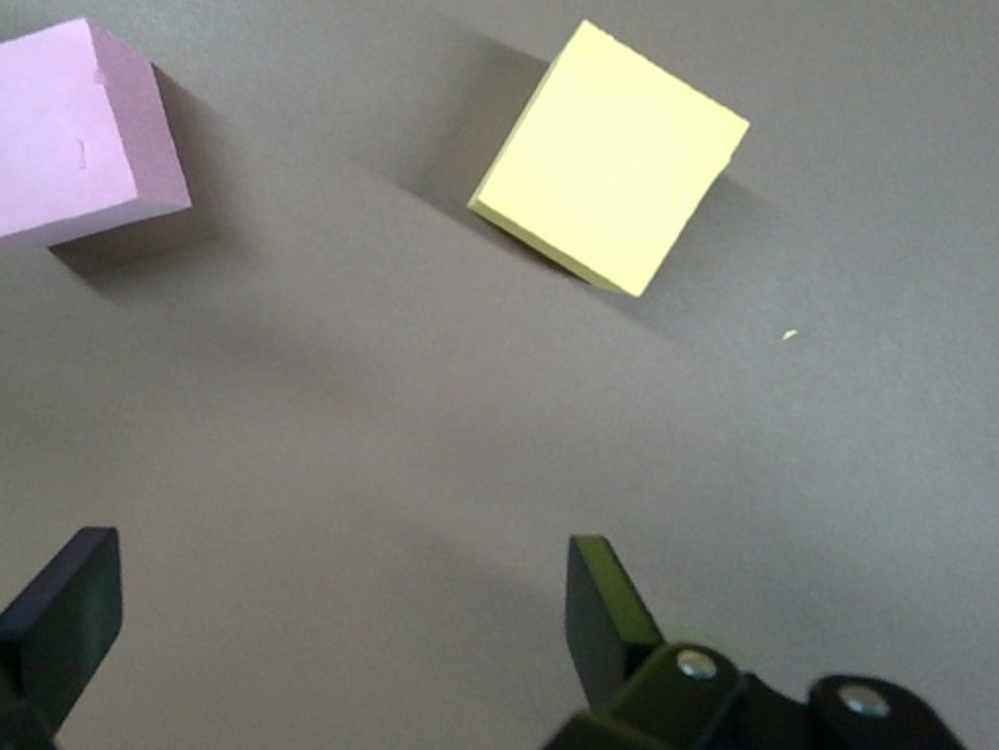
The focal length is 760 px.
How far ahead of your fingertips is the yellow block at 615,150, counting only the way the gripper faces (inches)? 3.0 in.
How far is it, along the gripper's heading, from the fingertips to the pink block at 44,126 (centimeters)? 8.5 cm.
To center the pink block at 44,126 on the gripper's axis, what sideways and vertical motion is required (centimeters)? Left 10.0 cm; up 10.6 cm.
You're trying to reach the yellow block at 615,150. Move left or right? Right.
